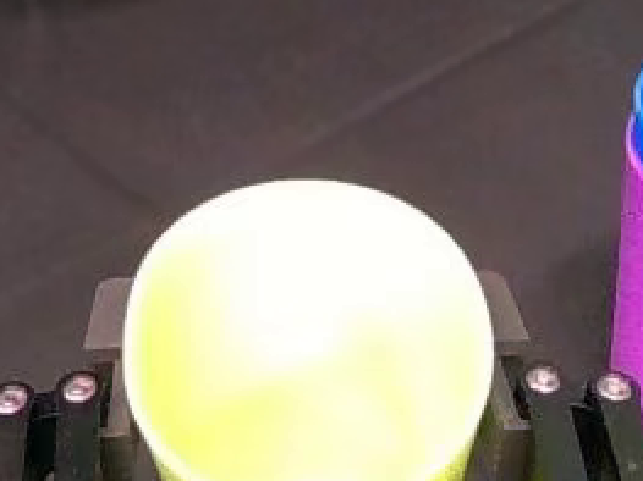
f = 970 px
The distance between the lens and the cup seen at (304, 369) is 8 in.
The distance between the lens and pixel (517, 194) is 13 in.
Seen from the camera, pixel (529, 452) lies at a depth of 6 in.
